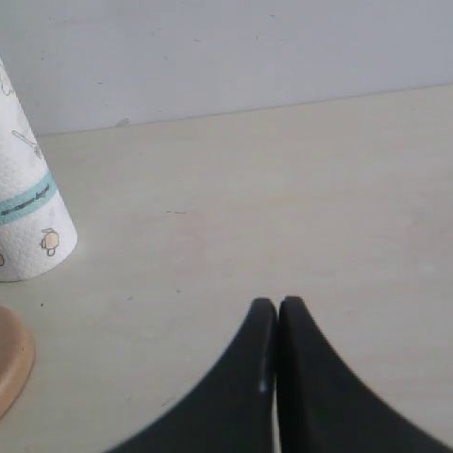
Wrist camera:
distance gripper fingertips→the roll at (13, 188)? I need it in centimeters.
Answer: 34.3 centimeters
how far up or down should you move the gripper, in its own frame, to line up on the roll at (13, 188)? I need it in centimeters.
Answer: down by 4.7 centimeters
